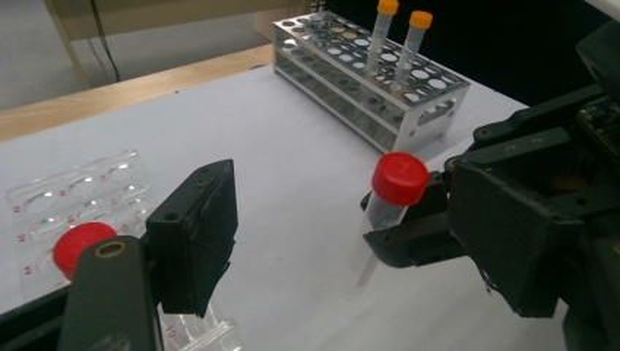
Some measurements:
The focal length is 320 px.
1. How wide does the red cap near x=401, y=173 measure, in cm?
2.0
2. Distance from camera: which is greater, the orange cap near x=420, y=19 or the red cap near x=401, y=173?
orange cap
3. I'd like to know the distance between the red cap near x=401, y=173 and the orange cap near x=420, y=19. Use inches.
10.2
